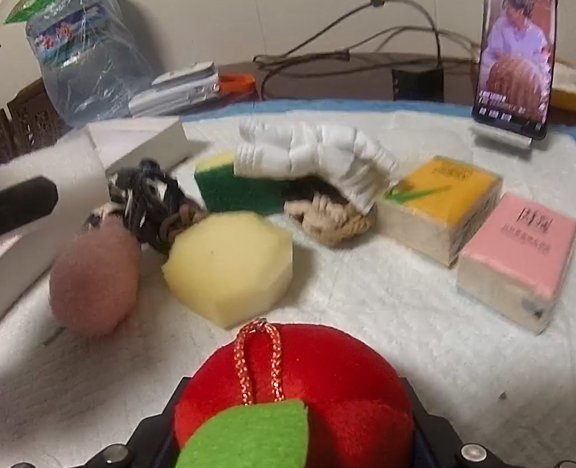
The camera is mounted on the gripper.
Q: dist pixel (401, 189) to pixel (439, 403)?
[A] 11.8 centimeters
[B] 56.6 centimeters
[C] 25.8 centimeters
[D] 5.4 centimeters
A: A
Q: dist pixel (47, 428) to pixel (80, 350)?
[A] 5.2 centimeters
[B] 1.5 centimeters
[C] 0.8 centimeters
[D] 2.8 centimeters
A: A
Q: dist pixel (93, 263) to pixel (350, 447)?
[A] 8.8 centimeters
[B] 15.7 centimeters
A: B
Q: Pixel (401, 189) or pixel (32, 298), which one's closer?
[A] pixel (401, 189)
[B] pixel (32, 298)
A: A
Q: How far back from the lens is pixel (47, 428)?
[A] 13.4 centimeters
[B] 8.2 centimeters
A: A
